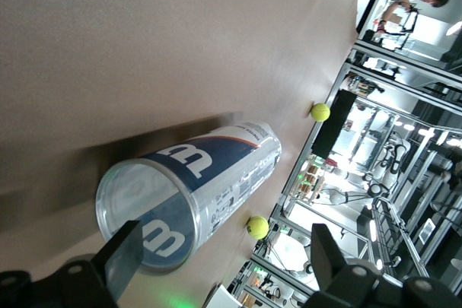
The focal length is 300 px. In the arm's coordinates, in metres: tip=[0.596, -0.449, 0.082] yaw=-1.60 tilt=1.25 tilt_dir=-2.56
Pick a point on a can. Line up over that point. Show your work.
Can: pixel (181, 189)
Where the gripper would land: (196, 221)
Gap right in the image ~ 0.009 m, ignoring height (the point only appears left of the landing spot because of the viewpoint)
Gap up in the image ~ 0.012 m
Image right, in the arm's axes = (cos(yaw), sin(yaw)) = (cos(-1.60), sin(-1.60)) = (-0.029, -1.000)
Image up, in the arm's axes = (-sin(yaw), cos(yaw)) = (1.000, -0.029)
Move = gap right * image right + gap up * image up = 0.009 * (-0.029, -1.000) + 0.012 * (1.000, -0.029) = (0.012, -0.009) m
New position = tip + move = (0.596, -0.449) + (0.012, -0.009) = (0.608, -0.458) m
Length of the move = sqrt(0.012**2 + (-0.009)**2) = 0.015 m
Lined up before the move (within 0.02 m)? 0.015 < 0.02, so yes
